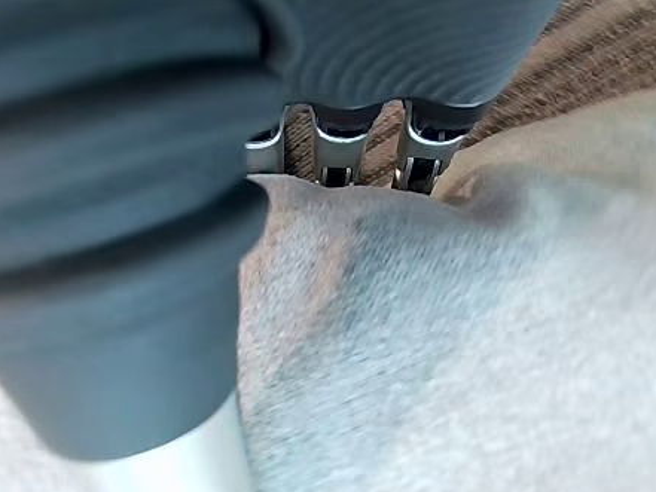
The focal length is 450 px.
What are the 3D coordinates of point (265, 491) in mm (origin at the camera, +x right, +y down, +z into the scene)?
(-12, 49, 86)

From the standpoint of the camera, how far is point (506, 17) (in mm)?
80

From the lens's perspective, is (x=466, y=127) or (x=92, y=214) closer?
(x=92, y=214)

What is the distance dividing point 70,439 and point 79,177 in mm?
37

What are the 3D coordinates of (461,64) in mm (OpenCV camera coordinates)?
(25, -34, 90)

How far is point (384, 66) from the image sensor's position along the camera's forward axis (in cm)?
8.7

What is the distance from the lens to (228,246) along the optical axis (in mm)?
60

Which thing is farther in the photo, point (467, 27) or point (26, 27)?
point (467, 27)

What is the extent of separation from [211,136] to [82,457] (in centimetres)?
4.8

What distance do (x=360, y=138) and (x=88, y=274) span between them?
99 mm

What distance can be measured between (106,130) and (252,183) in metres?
0.02

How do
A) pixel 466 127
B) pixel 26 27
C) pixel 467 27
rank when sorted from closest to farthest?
pixel 26 27
pixel 467 27
pixel 466 127

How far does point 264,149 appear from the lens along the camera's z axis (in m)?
0.12

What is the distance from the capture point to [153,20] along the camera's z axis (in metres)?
0.05

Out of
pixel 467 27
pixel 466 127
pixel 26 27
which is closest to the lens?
pixel 26 27

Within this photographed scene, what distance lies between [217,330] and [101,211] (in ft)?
0.08

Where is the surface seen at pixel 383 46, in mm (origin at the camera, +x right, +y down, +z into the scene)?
(9, -35, 83)

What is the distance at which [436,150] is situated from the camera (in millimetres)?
122

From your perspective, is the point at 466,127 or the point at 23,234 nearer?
the point at 23,234

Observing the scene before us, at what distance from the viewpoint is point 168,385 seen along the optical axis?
0.06 m

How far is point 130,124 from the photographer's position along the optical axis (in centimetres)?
4.8

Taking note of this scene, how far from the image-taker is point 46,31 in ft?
0.14

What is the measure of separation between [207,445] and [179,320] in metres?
0.02
